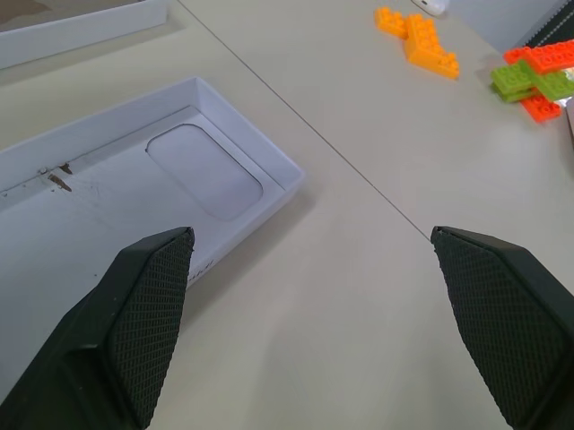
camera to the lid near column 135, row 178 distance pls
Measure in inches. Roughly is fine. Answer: That's 8in.
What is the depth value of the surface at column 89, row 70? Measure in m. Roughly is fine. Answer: It's 0.23m away.
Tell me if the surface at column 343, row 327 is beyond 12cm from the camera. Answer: Yep
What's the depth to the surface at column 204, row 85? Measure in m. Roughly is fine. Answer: 0.23m.
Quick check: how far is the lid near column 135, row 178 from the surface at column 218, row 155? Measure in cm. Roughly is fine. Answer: About 5cm apart.
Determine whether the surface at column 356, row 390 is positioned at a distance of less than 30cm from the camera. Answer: Yep
